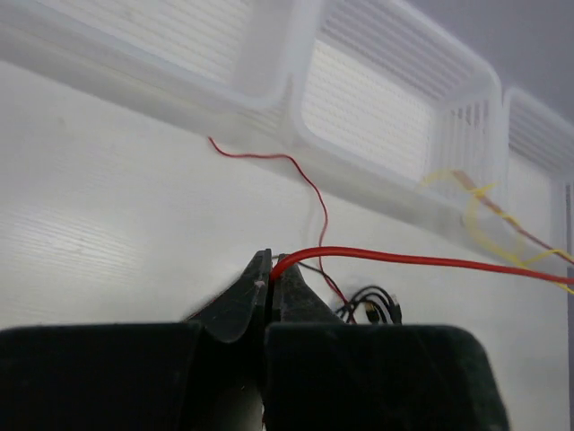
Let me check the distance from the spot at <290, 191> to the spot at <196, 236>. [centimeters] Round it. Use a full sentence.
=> The 3D distance between the spot at <290, 191> and the spot at <196, 236> comes to 14 cm.
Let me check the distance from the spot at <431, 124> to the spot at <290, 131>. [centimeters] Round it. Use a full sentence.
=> The 3D distance between the spot at <431, 124> and the spot at <290, 131> comes to 36 cm.
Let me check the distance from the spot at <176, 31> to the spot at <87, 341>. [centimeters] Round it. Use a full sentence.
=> The 3D distance between the spot at <176, 31> and the spot at <87, 341> comes to 48 cm.
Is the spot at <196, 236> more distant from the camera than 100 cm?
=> No.
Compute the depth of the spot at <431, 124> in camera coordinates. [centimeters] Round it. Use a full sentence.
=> The spot at <431, 124> sits 62 cm from the camera.
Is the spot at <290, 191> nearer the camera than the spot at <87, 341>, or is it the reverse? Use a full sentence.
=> Of the spot at <290, 191> and the spot at <87, 341>, the camera is closer to the spot at <87, 341>.
